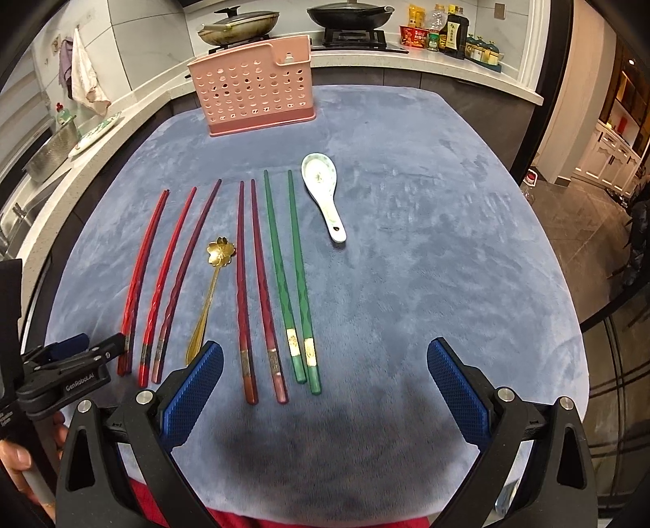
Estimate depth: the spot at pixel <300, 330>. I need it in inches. 7.2 inches
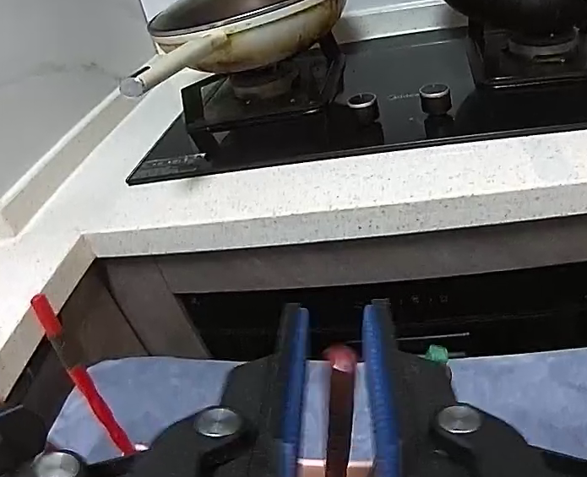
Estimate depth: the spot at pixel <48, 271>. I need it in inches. 22.7 inches
